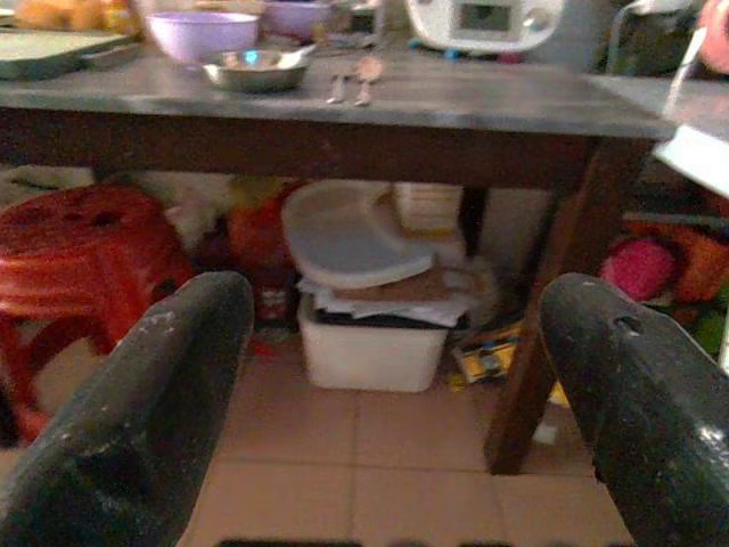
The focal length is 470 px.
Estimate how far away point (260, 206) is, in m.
1.030
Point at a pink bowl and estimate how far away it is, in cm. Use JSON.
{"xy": [190, 42], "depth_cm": 56.6}
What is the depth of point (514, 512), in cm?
83.1
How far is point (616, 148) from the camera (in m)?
0.509
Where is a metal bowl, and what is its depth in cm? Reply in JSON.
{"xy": [248, 71], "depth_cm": 50.0}
